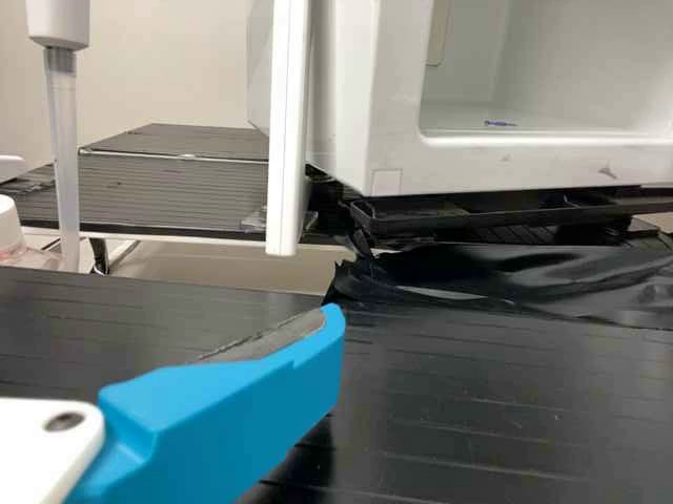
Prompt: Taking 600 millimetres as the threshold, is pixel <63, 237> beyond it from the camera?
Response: no

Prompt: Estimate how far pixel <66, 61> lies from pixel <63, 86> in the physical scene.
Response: 15 millimetres

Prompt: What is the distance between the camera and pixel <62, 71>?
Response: 276 millimetres

